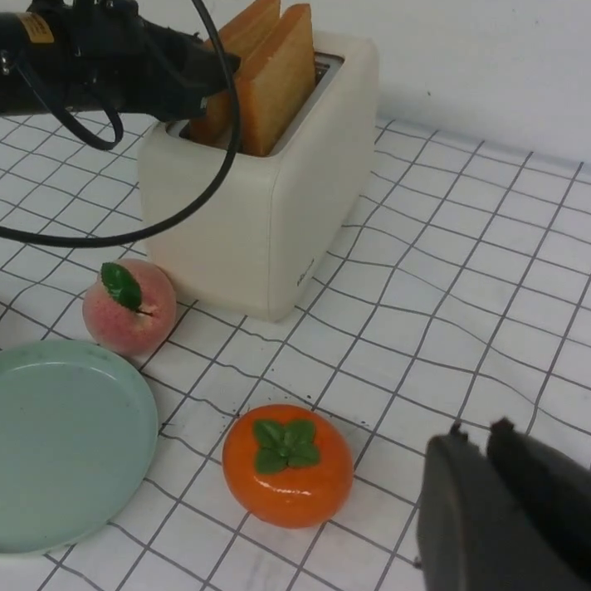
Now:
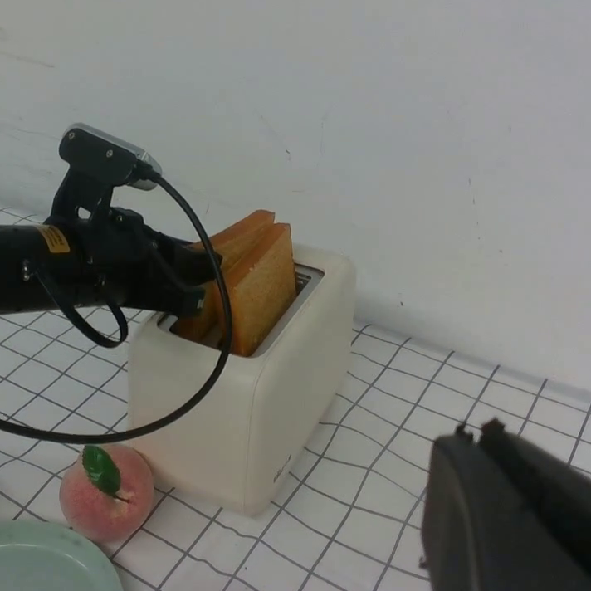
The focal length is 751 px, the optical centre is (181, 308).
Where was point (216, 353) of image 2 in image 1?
[223, 152]
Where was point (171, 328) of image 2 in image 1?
[181, 133]
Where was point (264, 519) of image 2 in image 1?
[289, 323]
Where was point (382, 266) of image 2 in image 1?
[407, 52]
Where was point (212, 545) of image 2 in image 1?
[238, 351]
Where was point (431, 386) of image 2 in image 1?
[460, 179]
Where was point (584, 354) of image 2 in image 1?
out of view
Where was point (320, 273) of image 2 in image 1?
[340, 60]
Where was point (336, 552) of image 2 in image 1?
[362, 349]
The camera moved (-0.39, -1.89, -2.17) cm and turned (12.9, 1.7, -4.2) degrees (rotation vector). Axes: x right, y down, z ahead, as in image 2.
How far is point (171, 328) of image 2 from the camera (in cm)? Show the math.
Match in image 1: (181, 133)
Lens distortion: small
Corrected for the turn = (181, 133) rotated by (-12.9, -1.7, 4.2) degrees = (165, 305)
Shift in y = 305 − 328 = -23 px
Pixels from centre = 305 − 308 = -3 px
Depth = (focal length × move down − pixels from centre × move ahead) ÷ shift = (751 × (-1.89) − (-3) × (-2.17)) ÷ (-23) = (-1419.39 − 6.51) ÷ (-23) = -1425.9 ÷ (-23) = 62.0 cm
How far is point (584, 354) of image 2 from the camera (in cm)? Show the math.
Match in image 1: out of view, so can't triangulate
Depth by eye ≈ 74.8 cm
